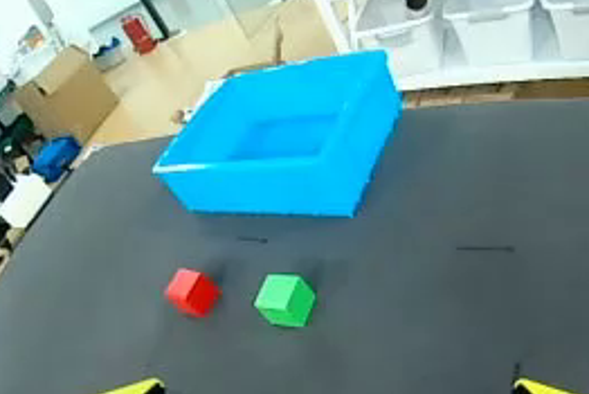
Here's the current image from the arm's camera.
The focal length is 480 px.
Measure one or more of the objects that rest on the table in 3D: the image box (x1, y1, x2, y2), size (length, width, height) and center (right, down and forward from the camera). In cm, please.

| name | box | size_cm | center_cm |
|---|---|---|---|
| green cube | [254, 275, 315, 329] | [3.7, 2.9, 2.7] | [-0.6, 8.2, 35.7] |

